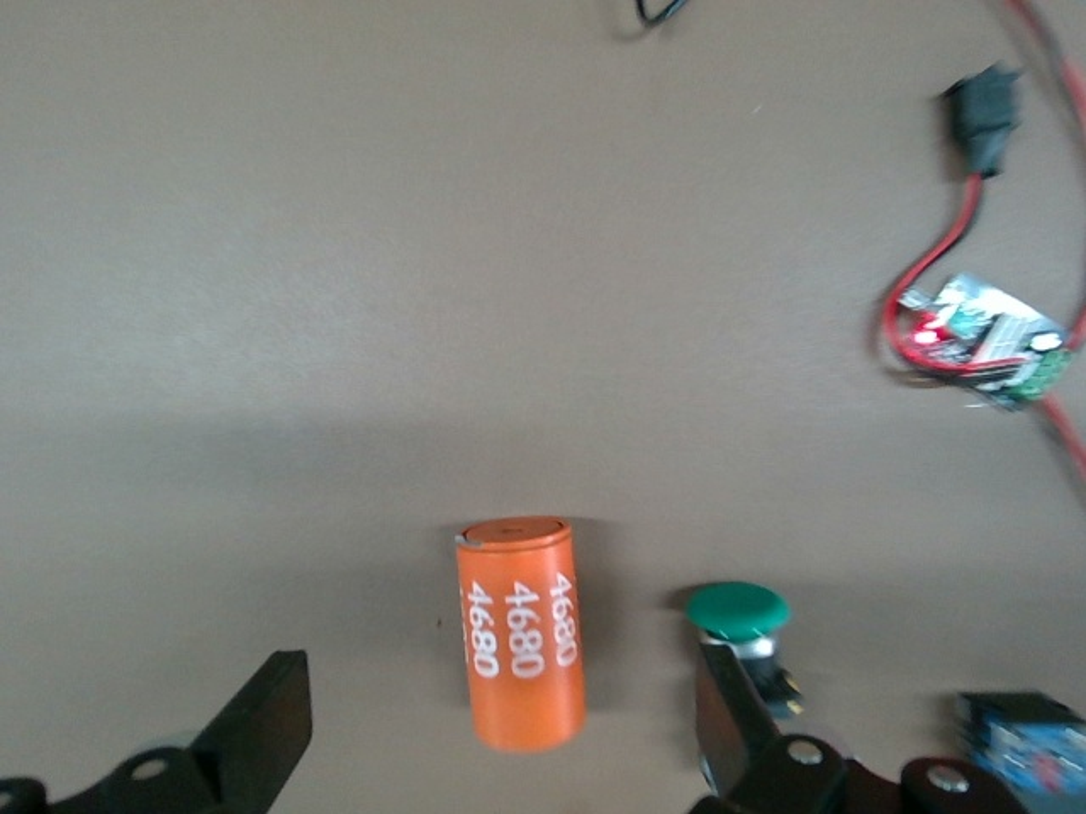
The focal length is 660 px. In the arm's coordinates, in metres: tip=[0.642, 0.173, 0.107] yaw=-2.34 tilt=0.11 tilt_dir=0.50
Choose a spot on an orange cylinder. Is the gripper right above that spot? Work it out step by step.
Orange cylinder: pixel (515, 560)
Going straight down, the gripper lands at: (543, 570)
Error right in the picture ≈ -0.011 m
Error up in the picture ≈ 0.005 m
Picture right, in the arm's axes = (cos(yaw), sin(yaw)) = (cos(-2.34), sin(-2.34)) = (-0.696, -0.718)
Picture up, in the arm's axes = (-sin(yaw), cos(yaw)) = (0.718, -0.696)
Move = error right × picture right + error up × picture up = -0.011 × (-0.696, -0.718) + 0.005 × (0.718, -0.696) = (0.011, 0.004) m
Target = tip + move = (0.642, 0.173) + (0.011, 0.004) = (0.653, 0.177) m
Distance to move = √(0.011² + 0.004²) = 0.012 m
Lined up (within 0.02 m)? 0.012 < 0.02, so yes
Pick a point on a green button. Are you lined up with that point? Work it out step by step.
Green button: pixel (733, 611)
Going straight down, the gripper lands at: (543, 570)
Error right in the picture ≈ 0.071 m
Error up in the picture ≈ -0.020 m
Picture right, in the arm's axes = (cos(yaw), sin(yaw)) = (cos(-2.34), sin(-2.34)) = (-0.696, -0.718)
Picture up, in the arm's axes = (-sin(yaw), cos(yaw)) = (0.718, -0.696)
Move = error right × picture right + error up × picture up = 0.071 × (-0.696, -0.718) + (-0.020) × (0.718, -0.696) = (-0.064, -0.037) m
Target = tip + move = (0.642, 0.173) + (-0.064, -0.037) = (0.578, 0.136) m
Distance to move = √((-0.064)² + (-0.037)²) = 0.074 m
Lined up (within 0.02 m)? 0.074 ≥ 0.02, so no
